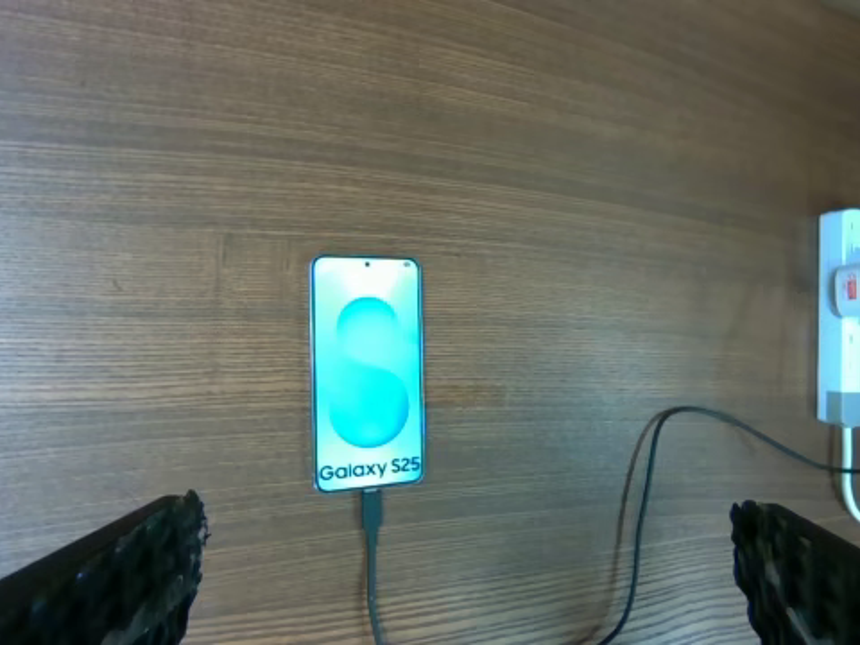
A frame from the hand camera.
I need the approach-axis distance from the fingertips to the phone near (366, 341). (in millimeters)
The phone near (366, 341) is 254 millimeters ahead.
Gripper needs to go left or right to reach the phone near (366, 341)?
The phone near (366, 341)? left.
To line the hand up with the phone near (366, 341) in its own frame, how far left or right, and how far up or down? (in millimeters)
Move 70 millimeters to the left and 99 millimeters down.
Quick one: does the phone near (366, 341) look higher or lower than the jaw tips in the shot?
The phone near (366, 341) is higher in the shot.
